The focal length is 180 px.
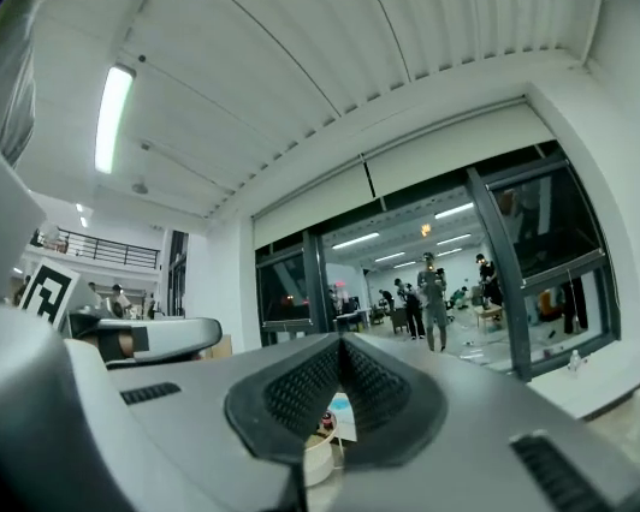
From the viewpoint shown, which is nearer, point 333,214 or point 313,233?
point 333,214

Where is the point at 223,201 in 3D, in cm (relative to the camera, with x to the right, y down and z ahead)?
(-147.5, -80.5, 253.5)

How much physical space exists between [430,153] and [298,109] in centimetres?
119.9

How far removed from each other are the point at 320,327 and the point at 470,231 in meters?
4.700

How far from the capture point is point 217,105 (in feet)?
3.730

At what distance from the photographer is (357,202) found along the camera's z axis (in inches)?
61.30

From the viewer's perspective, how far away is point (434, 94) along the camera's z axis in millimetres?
951

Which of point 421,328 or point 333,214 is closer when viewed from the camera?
point 333,214

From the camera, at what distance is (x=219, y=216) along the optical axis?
260.7cm

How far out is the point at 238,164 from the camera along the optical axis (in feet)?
6.126

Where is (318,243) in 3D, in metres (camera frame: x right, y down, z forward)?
(-0.021, -0.141, 2.019)

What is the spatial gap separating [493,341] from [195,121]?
16.349 feet

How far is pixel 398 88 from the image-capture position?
3.632 feet

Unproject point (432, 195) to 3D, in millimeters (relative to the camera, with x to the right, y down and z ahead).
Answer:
(1036, -563, 1428)

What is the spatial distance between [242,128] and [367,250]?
13.869 ft

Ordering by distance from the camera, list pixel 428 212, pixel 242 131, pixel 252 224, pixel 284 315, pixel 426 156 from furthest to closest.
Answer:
pixel 428 212 → pixel 252 224 → pixel 284 315 → pixel 242 131 → pixel 426 156

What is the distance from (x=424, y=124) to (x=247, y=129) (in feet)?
5.291

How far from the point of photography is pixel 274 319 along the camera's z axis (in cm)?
215.5

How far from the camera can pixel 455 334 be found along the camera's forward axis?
322.9cm

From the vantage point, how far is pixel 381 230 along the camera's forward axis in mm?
3916

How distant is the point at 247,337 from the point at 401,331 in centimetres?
460.6

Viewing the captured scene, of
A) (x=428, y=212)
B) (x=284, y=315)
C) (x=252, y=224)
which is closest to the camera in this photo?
(x=284, y=315)
